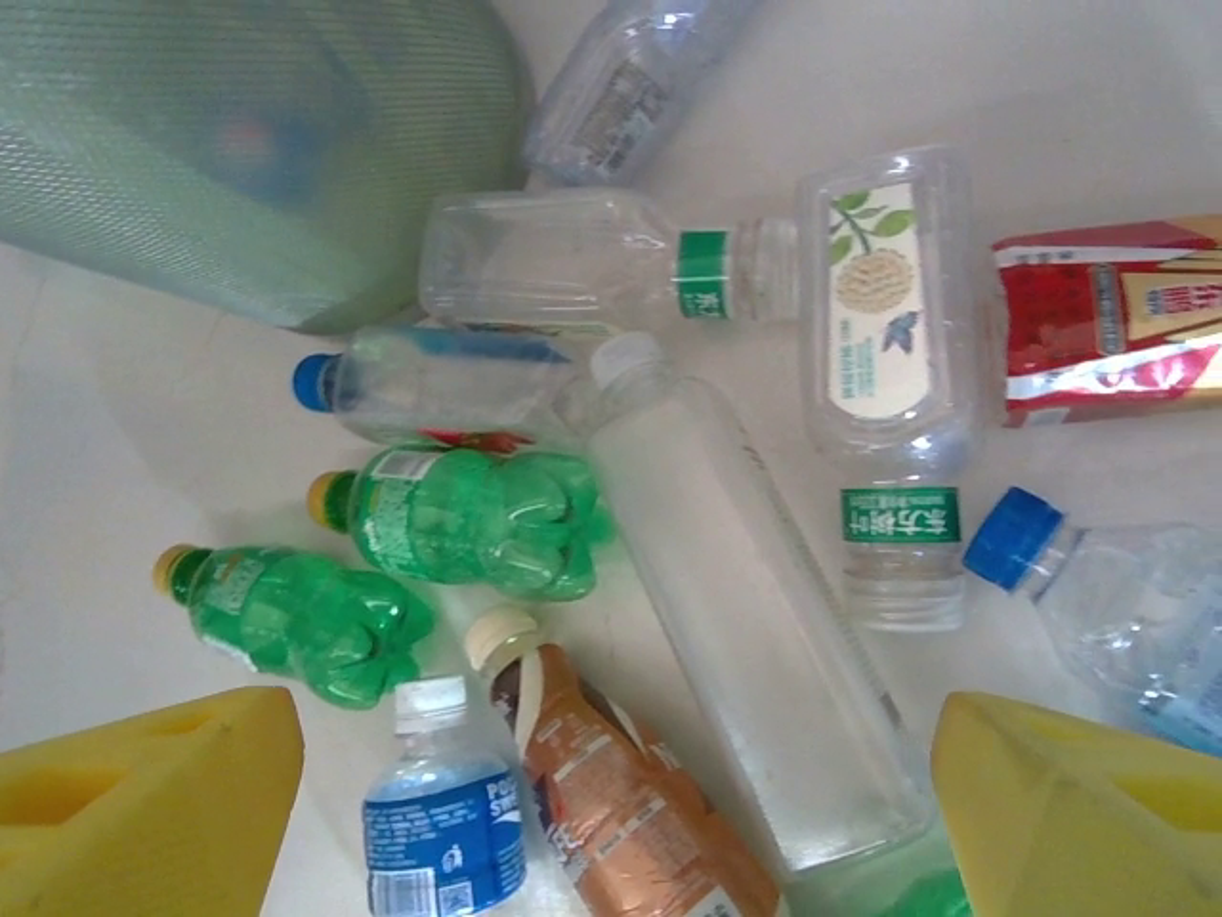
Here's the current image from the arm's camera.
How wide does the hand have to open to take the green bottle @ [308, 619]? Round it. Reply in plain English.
I'd put it at 0.06 m.
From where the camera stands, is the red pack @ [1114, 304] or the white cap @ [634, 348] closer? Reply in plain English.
the red pack
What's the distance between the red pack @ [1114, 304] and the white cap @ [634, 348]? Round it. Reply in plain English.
Best guess: 0.16 m.
